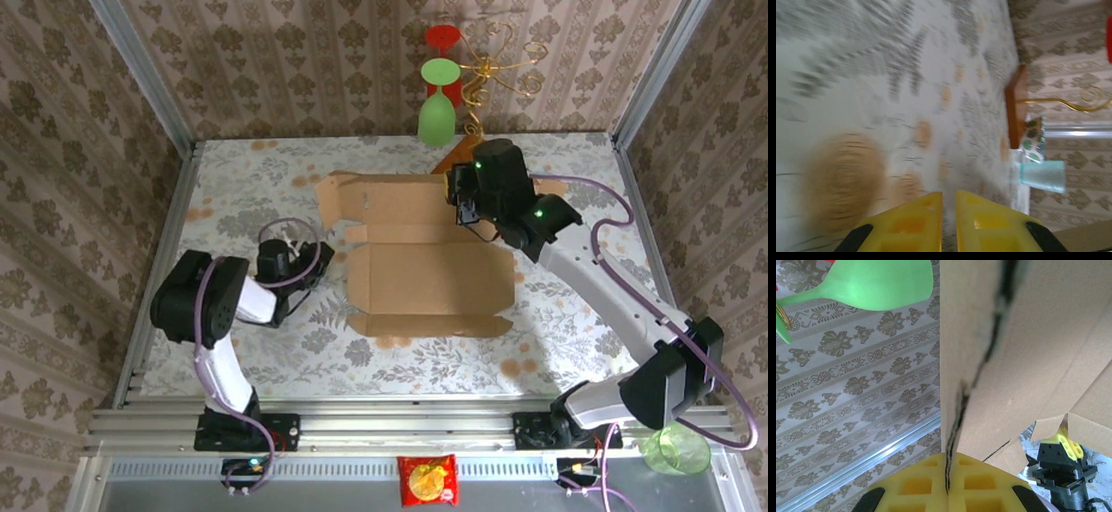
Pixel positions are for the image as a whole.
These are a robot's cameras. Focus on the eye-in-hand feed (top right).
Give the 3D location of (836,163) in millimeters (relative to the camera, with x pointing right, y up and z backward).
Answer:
(-42, -14, -79)

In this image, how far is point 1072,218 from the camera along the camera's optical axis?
2.240 ft

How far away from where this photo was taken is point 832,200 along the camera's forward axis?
77 millimetres

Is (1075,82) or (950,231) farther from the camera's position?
(1075,82)

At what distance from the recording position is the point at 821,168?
0.073 meters

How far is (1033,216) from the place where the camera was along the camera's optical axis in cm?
6.6

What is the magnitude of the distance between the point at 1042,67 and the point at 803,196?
60.2 cm

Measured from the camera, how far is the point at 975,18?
226 mm

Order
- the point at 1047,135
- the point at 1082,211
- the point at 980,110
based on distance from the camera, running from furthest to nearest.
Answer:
1. the point at 1047,135
2. the point at 1082,211
3. the point at 980,110

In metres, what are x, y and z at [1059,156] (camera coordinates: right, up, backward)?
(0.442, -0.116, -0.788)

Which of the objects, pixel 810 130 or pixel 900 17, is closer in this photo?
pixel 810 130

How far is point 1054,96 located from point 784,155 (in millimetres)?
719

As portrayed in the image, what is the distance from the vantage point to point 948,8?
6.56 inches

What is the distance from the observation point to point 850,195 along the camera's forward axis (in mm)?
84

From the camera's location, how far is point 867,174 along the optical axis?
9.2 cm

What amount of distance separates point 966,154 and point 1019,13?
14.51 inches

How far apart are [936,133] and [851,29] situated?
0.277 feet
